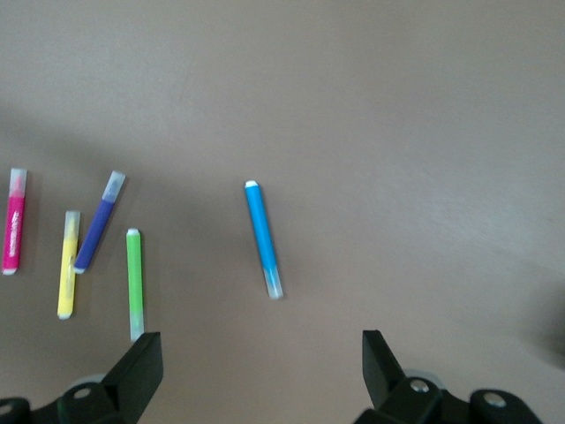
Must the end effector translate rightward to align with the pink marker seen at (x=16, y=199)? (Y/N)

N

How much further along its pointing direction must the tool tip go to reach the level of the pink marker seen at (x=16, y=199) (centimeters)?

approximately 26.6 centimeters

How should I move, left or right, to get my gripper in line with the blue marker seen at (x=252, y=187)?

left

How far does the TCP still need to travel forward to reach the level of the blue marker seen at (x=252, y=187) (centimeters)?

approximately 22.3 centimeters

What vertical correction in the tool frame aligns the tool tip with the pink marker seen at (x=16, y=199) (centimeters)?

4.7 centimeters up

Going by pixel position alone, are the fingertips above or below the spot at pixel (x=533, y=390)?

above

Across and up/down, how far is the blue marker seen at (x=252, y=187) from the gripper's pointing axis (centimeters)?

2.3 centimeters left, 6.3 centimeters up

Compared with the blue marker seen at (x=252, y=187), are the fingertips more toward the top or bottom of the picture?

bottom

